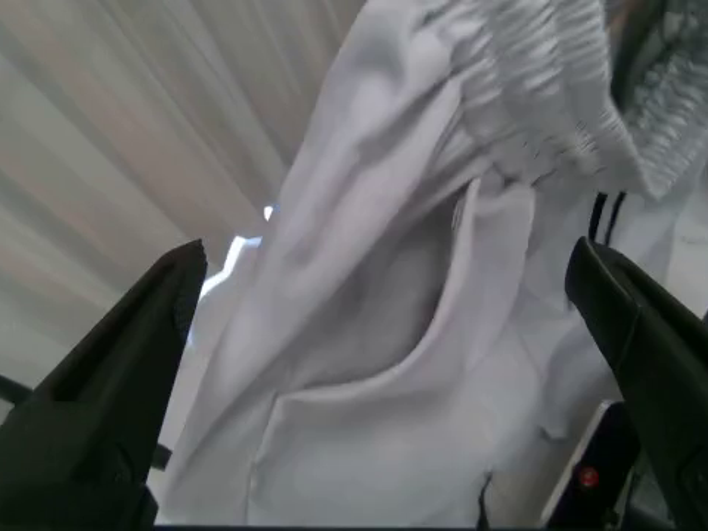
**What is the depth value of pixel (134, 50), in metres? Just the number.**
1.067

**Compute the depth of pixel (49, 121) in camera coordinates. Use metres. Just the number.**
0.987

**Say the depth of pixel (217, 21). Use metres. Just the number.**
1.197

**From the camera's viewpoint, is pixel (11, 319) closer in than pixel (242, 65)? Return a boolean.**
True

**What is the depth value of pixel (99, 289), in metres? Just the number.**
1.205

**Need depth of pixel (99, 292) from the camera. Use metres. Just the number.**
1.209

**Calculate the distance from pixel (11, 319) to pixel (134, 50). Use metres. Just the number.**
0.671

